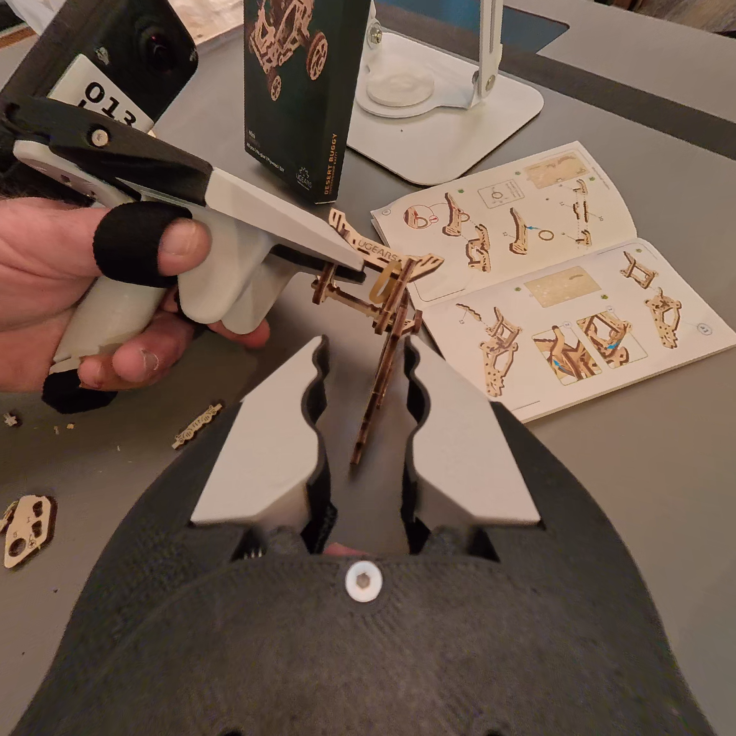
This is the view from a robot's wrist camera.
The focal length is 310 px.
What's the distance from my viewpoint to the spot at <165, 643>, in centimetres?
The spot at <165, 643> sits about 4.3 centimetres away.
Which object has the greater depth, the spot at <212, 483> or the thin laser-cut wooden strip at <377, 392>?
The thin laser-cut wooden strip at <377, 392>, by depth.
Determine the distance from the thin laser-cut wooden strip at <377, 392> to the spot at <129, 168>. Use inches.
~5.1 inches
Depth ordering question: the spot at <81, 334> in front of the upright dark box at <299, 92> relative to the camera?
Yes.
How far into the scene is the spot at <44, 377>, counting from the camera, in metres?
It's roughly 0.150 metres from the lens.
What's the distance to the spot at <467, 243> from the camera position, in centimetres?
20.8 centimetres, roughly.
